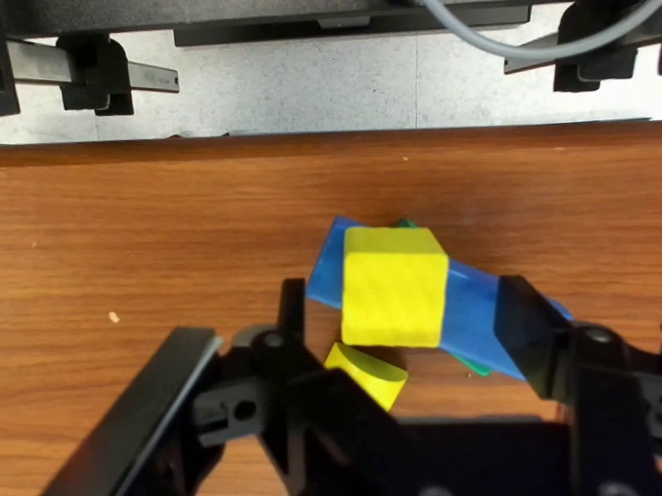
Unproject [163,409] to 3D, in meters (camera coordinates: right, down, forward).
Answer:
(-0.031, 0.030, 0.094)

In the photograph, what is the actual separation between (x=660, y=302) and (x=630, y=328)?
0.016 metres

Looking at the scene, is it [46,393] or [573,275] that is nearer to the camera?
[573,275]

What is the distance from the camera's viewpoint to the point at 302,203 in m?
0.209

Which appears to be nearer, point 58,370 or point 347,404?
point 347,404

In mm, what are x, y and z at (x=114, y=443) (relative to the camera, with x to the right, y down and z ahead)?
(-37, 33, 85)

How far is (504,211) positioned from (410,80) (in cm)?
78.1

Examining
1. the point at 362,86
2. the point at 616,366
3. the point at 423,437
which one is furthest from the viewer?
the point at 362,86

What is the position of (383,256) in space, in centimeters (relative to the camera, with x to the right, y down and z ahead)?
(1.6, 0.3, 15.2)

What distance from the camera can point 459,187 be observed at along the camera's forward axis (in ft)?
0.661

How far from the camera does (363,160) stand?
0.202 meters

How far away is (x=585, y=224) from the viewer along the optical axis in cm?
20.1

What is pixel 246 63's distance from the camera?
3.142ft

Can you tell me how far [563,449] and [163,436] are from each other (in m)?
0.070

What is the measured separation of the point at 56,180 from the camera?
214mm

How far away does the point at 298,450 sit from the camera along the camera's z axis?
3.97 inches

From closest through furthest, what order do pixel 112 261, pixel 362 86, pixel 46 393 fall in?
pixel 112 261
pixel 46 393
pixel 362 86

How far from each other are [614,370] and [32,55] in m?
0.265

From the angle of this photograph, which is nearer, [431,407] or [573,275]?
[573,275]

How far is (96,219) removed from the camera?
0.219m

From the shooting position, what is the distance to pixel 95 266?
0.225 meters

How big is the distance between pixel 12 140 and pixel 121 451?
1125 millimetres

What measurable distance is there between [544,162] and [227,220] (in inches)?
5.06
